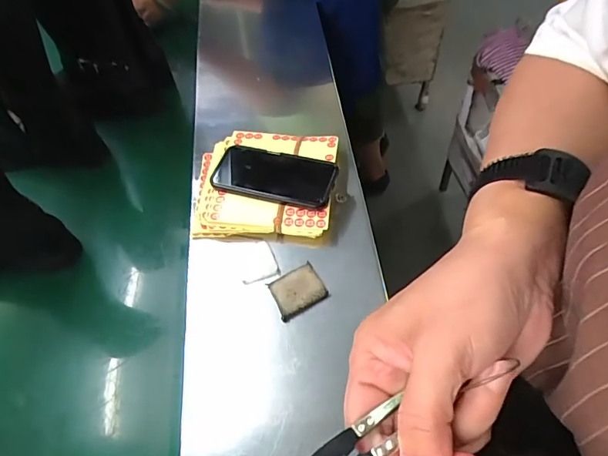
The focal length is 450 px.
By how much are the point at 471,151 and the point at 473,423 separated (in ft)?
4.188

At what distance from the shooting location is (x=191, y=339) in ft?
1.689

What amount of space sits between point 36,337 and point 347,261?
410 mm

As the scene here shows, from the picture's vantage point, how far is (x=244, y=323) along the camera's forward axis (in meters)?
0.527

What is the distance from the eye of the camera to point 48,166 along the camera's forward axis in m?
0.700

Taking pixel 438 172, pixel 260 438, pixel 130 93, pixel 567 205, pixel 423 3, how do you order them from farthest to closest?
pixel 438 172 > pixel 423 3 > pixel 130 93 > pixel 260 438 > pixel 567 205

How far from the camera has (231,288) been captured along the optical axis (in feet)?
1.813

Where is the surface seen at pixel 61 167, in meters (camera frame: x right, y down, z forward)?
(-0.386, -0.096, 0.710)

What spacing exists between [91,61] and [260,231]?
370 millimetres

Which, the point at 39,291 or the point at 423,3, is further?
the point at 423,3

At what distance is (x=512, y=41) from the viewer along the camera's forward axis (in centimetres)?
115.3

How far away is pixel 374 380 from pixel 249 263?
14.94 inches

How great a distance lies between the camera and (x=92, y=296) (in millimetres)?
656

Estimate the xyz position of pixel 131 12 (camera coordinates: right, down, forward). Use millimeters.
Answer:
(-255, -319, 660)

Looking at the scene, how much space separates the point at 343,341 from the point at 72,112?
0.510 metres

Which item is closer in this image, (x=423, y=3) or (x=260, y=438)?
(x=260, y=438)

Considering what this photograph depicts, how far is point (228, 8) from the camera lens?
3.880 feet

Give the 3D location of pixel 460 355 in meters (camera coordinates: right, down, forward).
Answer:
(0.062, 0.050, 0.176)

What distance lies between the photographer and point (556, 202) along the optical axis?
0.226m

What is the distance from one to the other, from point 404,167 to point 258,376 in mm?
1544

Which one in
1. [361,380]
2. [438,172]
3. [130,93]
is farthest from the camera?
[438,172]

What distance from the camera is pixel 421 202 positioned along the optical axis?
1.600m

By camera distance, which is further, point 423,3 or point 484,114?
point 423,3
